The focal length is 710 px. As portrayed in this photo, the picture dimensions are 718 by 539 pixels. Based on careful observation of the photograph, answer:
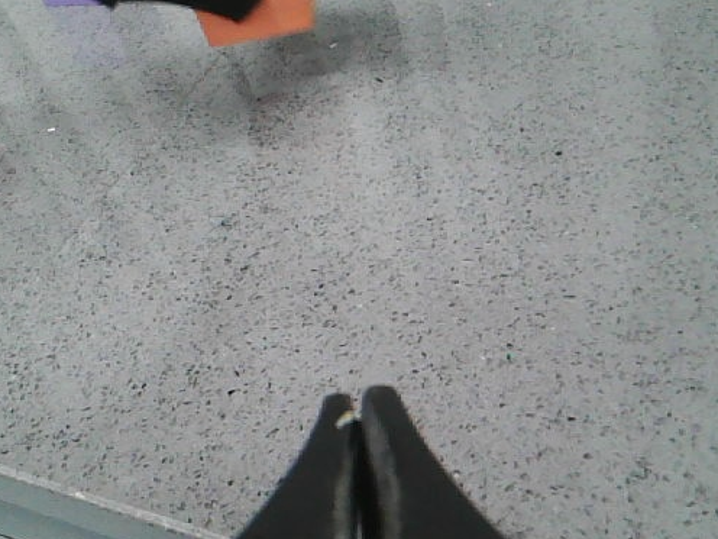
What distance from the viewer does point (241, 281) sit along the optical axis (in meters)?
0.331

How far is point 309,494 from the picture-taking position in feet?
0.270

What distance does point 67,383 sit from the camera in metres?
0.310

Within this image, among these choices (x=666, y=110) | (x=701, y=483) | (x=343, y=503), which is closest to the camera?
(x=343, y=503)

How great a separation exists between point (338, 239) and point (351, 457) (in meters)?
0.249

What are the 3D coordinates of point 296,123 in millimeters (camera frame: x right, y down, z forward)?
(-36, -84, 408)

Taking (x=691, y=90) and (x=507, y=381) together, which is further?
(x=691, y=90)

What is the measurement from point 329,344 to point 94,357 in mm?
107

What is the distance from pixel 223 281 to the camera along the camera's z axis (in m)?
0.333

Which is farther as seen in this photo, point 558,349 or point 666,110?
point 666,110

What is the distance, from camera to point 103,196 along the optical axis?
0.398 m

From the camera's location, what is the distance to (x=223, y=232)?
357 mm

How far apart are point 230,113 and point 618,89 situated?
220mm

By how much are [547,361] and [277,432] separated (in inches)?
4.16

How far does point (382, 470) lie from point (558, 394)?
0.186m

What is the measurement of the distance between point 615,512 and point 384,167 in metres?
0.200

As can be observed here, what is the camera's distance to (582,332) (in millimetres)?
275

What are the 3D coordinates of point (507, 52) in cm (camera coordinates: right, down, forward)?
(8.6, -12.6, 41.3)

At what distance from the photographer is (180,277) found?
13.43 inches

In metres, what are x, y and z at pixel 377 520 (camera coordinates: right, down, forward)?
(0.002, 0.030, 0.086)

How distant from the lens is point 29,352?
32.7cm

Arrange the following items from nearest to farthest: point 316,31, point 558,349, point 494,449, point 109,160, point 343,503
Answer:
point 343,503 < point 494,449 < point 558,349 < point 109,160 < point 316,31

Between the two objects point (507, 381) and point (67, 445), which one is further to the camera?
point (67, 445)
